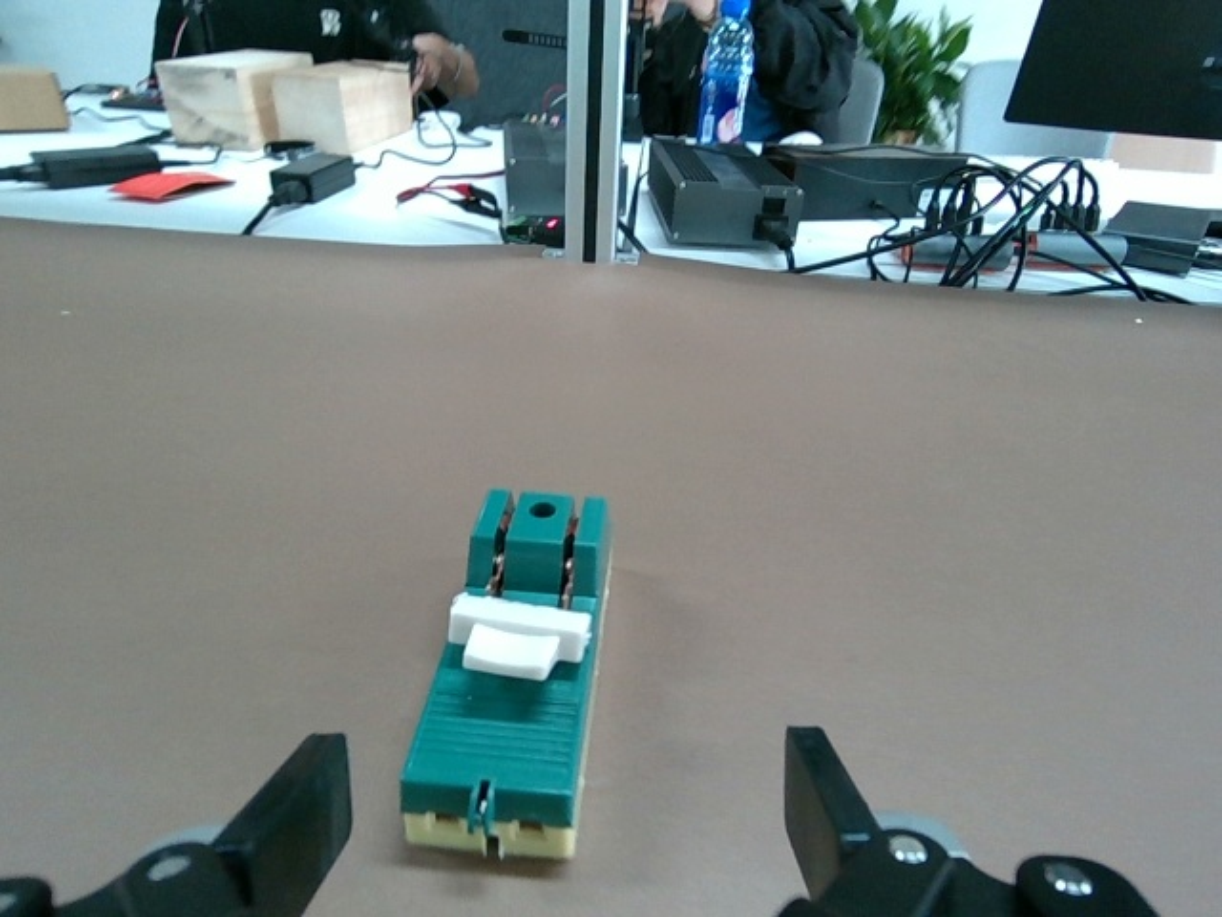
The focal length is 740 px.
> Along its longest axis, how long is the white slider? [mm] Return JSON.
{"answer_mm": 37}
> How far is the white slider from me, looking through this camera? [mm] Return JSON.
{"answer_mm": 196}
